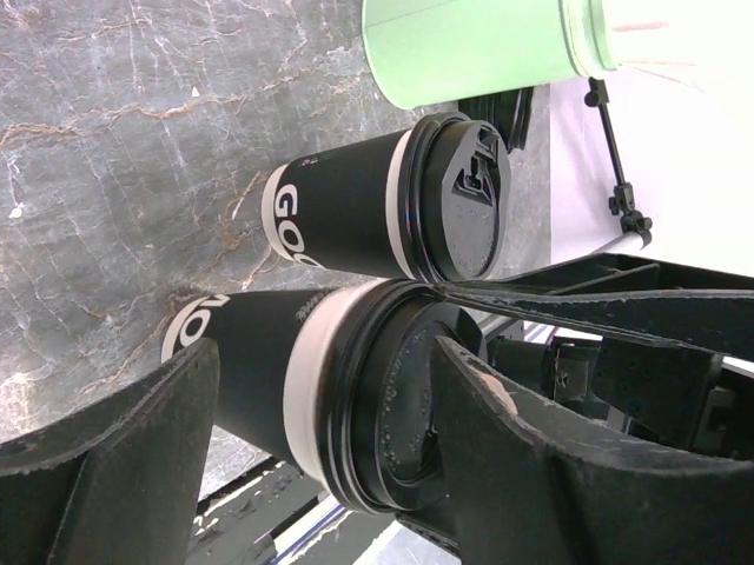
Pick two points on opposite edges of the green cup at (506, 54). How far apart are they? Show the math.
True size: about 15.9 cm
Opposite edges: (366, 54), (612, 54)
Size in the image = 612 - 366 = 246 px
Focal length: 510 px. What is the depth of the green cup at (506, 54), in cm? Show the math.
Depth = focal length * true size / size in the image = 510 * 15.9 / 246 = 33.0 cm
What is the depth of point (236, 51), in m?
0.277
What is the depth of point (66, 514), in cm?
6.1
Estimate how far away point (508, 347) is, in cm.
56.0
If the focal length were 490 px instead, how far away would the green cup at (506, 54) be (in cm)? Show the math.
Depth = focal length * true size / size in the image = 490 * 15.9 / 246 = 31.7 cm
